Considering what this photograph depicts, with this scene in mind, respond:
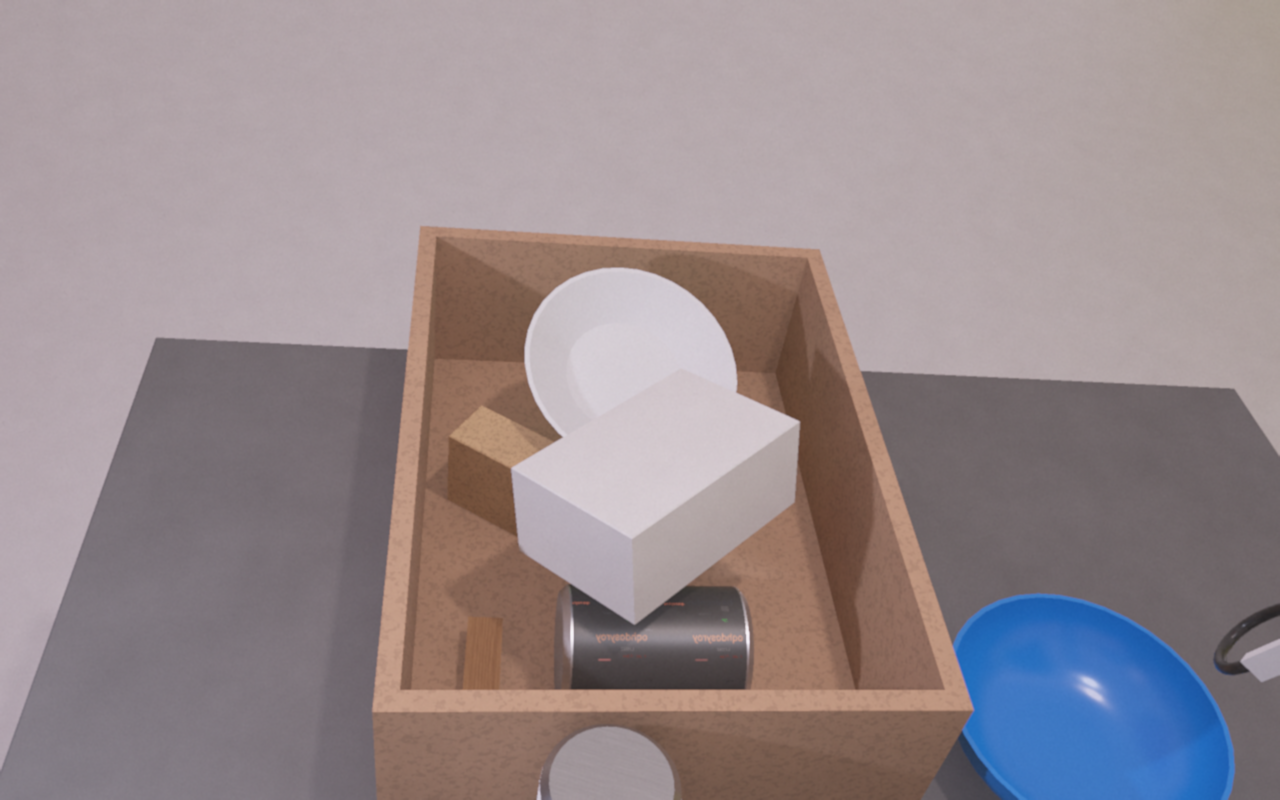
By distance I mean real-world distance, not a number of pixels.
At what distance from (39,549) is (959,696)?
1.290 m

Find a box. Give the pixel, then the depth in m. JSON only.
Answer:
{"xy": [655, 491], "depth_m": 0.619}

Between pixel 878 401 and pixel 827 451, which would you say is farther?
pixel 878 401

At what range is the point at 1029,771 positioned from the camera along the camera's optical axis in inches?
27.40

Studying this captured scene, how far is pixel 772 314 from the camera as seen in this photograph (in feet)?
2.950

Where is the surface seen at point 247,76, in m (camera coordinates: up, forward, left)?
(0.682, 2.412, 0.827)

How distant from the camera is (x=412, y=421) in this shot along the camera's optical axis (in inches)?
26.90

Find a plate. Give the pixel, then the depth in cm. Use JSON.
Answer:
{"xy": [618, 343], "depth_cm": 79.4}

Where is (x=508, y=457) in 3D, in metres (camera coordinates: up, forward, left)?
(-0.037, 0.746, 0.086)

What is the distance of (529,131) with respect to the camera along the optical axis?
2.396 meters

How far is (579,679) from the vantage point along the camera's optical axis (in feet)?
2.102

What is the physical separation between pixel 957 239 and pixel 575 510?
1859mm

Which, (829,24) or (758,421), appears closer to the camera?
(758,421)

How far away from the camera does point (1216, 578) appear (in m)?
0.840

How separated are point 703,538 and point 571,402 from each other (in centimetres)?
16.5

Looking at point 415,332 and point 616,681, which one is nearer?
point 616,681

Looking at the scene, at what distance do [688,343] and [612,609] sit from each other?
23.8 centimetres

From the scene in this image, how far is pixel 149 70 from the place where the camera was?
2379mm

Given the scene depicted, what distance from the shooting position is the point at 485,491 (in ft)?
2.519
